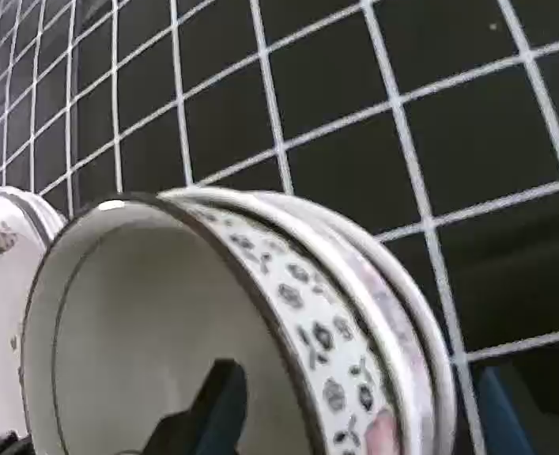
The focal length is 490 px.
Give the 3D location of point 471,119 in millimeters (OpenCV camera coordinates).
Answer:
(65, -38, 153)

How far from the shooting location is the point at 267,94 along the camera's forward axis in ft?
0.663

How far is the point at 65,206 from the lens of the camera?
28.4 cm

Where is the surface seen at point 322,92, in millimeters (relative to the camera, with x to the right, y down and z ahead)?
(16, -54, 187)

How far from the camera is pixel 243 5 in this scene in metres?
0.217

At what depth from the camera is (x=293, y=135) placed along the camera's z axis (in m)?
0.193

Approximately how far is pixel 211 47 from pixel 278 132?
6.6 centimetres

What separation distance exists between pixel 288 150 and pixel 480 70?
8.1cm

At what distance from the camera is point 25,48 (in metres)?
0.352

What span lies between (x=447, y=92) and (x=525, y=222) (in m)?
0.054

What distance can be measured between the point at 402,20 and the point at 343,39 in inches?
0.99

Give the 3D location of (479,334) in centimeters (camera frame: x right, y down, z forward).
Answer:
(6.5, 3.5, 14.6)

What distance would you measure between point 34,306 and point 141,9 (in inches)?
7.89

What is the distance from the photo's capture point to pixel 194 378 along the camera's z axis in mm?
146

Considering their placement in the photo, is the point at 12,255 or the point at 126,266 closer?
the point at 126,266

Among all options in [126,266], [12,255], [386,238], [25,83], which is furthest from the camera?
[25,83]

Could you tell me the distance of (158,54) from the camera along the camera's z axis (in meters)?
0.246

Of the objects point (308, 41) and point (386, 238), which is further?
point (308, 41)

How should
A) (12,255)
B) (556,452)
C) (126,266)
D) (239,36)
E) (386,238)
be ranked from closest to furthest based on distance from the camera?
(556,452)
(126,266)
(386,238)
(239,36)
(12,255)

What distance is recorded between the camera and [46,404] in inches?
5.42

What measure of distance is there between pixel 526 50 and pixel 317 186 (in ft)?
0.305

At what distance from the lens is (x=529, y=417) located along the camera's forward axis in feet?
0.270

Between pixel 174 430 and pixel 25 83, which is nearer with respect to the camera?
pixel 174 430
